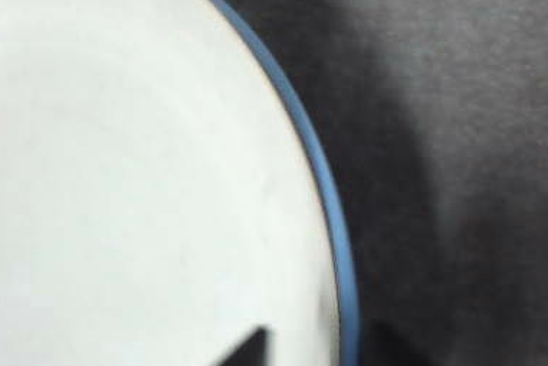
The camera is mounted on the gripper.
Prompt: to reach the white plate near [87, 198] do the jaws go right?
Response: no

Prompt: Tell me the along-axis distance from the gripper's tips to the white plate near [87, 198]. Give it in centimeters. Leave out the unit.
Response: 4.8

